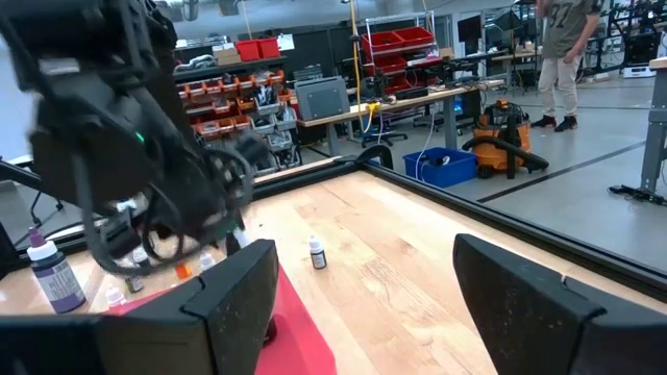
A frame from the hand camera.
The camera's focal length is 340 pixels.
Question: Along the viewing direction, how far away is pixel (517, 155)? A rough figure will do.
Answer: approximately 101 in

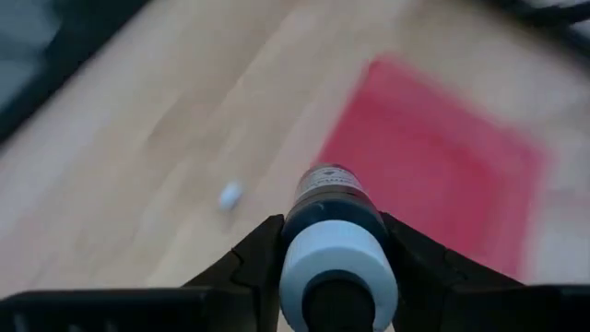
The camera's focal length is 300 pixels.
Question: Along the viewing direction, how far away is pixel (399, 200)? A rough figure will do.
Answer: approximately 15 in

